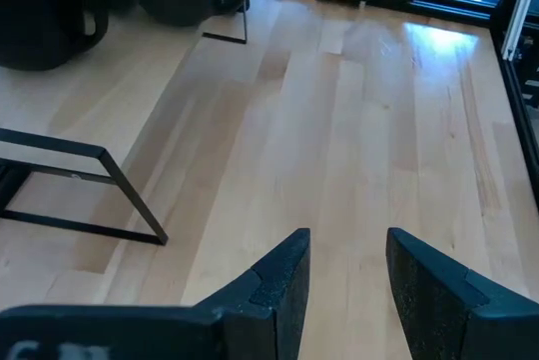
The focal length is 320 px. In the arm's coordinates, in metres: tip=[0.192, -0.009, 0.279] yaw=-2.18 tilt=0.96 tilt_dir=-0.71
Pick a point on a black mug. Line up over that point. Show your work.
Black mug: at (40, 35)
Going straight down, the gripper lands at: (291, 352)
Offset right in the image ~ -0.244 m
Offset up in the image ~ 0.221 m
Image right, in the arm's axes = (cos(yaw), sin(yaw)) = (cos(-2.18), sin(-2.18)) = (-0.572, -0.820)
Image up, in the arm's axes = (-sin(yaw), cos(yaw)) = (0.820, -0.572)
Move = offset right * image right + offset up * image up = -0.244 * (-0.572, -0.820) + 0.221 * (0.820, -0.572) = (0.321, 0.074) m
New position = tip + move = (0.192, -0.009) + (0.321, 0.074) = (0.513, 0.065) m
Length of the move = sqrt(0.321**2 + 0.074**2) = 0.329 m
Already lined up (within 0.02 m)? 0.329 >= 0.02, so no
